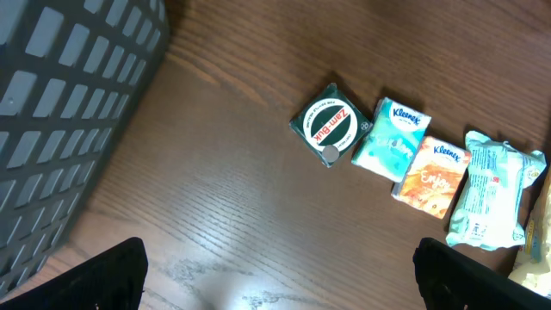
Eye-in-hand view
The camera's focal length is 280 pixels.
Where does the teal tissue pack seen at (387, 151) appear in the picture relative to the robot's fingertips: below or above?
above
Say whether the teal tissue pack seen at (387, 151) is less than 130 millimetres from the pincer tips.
no
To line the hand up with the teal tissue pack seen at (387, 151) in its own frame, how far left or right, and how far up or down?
right 111 millimetres; down 47 millimetres
